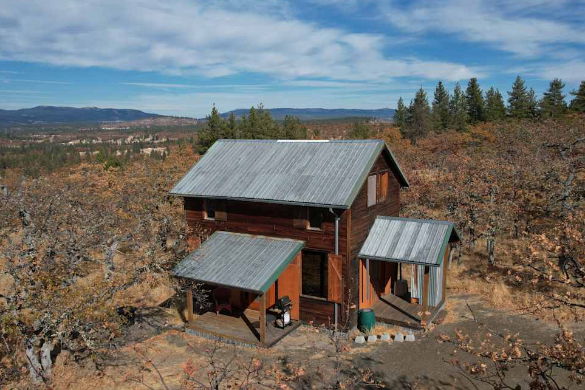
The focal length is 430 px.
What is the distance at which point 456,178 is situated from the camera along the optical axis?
2623 centimetres

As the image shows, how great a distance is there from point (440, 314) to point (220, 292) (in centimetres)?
956

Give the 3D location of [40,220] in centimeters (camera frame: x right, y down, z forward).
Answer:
(-823, 86, 1416)

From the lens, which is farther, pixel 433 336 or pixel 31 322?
pixel 433 336

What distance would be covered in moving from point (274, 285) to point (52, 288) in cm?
841

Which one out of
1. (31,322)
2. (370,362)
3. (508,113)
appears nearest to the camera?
(31,322)

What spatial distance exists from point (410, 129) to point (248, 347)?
69277mm

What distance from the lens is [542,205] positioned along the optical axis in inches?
946

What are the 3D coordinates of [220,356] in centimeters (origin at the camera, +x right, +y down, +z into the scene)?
(-252, 563, 1489)

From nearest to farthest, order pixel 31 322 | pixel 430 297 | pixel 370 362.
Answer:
1. pixel 31 322
2. pixel 370 362
3. pixel 430 297

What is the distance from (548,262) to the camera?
721 centimetres

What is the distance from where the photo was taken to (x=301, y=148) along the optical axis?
19.2m

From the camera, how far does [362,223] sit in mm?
17355

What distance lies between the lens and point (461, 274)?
2369 cm

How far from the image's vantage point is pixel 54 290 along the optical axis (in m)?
11.8

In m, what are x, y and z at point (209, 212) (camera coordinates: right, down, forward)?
(-3.68, 0.78, 19.16)

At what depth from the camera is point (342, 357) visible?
48.3ft

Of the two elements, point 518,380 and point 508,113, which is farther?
point 508,113

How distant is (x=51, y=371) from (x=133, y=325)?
3860mm

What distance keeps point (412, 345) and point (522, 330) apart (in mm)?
4799

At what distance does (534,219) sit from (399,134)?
49457 mm

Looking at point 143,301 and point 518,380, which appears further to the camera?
point 143,301

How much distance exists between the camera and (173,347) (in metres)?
15.8
